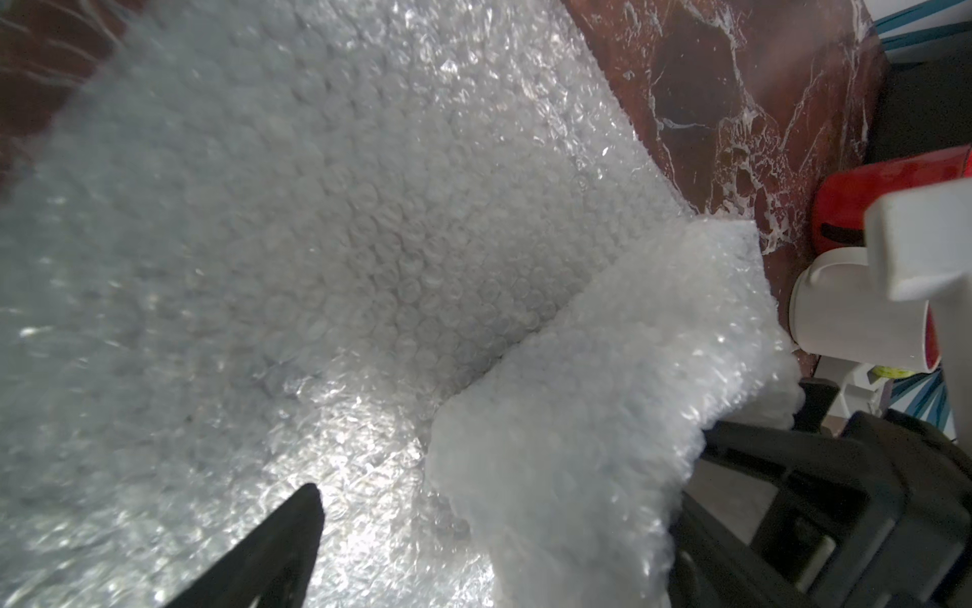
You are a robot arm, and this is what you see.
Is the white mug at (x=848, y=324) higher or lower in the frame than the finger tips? Higher
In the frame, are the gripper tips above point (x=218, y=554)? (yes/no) Yes
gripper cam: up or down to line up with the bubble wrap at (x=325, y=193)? Up
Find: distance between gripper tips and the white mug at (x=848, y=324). About 14.4 in
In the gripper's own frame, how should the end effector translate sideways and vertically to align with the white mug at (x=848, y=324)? Right 12.2 in and down 2.2 in
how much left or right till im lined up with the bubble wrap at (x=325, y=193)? Left 2.2 in
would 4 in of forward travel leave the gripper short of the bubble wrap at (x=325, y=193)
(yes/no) No
